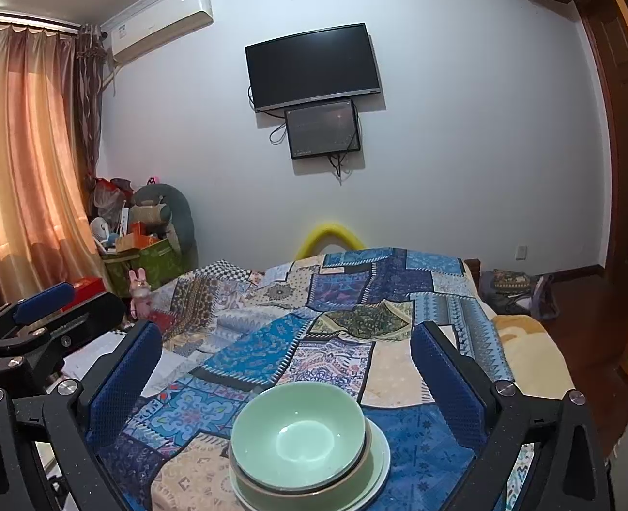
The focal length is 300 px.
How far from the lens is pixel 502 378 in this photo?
368 millimetres

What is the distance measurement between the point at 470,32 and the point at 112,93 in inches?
96.95

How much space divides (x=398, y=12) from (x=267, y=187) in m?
1.320

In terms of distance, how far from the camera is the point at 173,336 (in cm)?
92.6

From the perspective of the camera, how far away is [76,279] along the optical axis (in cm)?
134.9

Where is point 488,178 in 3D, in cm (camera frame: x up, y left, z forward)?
(42.0, -100.3, 145.4)

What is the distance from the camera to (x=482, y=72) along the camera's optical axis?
1262 millimetres

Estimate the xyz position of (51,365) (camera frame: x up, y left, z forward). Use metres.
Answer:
(-0.043, 0.095, 0.073)

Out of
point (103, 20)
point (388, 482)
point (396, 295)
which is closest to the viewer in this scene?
point (388, 482)

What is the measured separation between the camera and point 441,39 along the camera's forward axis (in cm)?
124.1

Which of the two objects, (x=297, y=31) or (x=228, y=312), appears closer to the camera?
(x=228, y=312)

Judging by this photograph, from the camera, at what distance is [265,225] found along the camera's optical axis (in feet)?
5.763

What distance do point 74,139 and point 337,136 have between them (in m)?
1.751

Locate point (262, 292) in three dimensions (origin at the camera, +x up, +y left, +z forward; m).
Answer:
(-0.121, 0.168, 0.976)

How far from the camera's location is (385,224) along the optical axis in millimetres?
1640

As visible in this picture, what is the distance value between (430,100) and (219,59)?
4.130 ft

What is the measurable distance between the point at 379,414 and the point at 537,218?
175.4 cm

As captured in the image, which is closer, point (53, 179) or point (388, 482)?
point (388, 482)

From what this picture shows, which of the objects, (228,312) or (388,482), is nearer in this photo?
(388,482)

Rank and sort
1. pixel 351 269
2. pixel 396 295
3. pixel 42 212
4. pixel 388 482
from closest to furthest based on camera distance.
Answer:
pixel 388 482, pixel 396 295, pixel 351 269, pixel 42 212

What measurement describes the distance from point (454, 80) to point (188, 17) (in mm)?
1635

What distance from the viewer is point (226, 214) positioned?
1.773m

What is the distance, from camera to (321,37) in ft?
4.228
